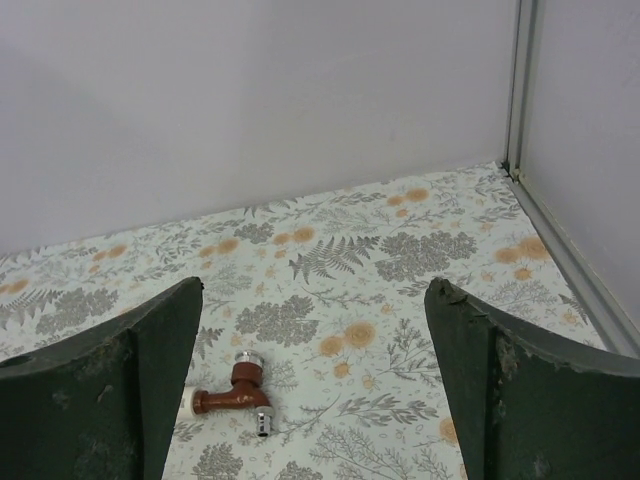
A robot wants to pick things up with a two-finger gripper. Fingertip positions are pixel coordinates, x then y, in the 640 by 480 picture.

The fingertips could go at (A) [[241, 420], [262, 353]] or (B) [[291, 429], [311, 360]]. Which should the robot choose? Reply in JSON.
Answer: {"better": "A", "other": "misses"}

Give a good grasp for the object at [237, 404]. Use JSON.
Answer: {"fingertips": [[235, 420], [265, 354]]}

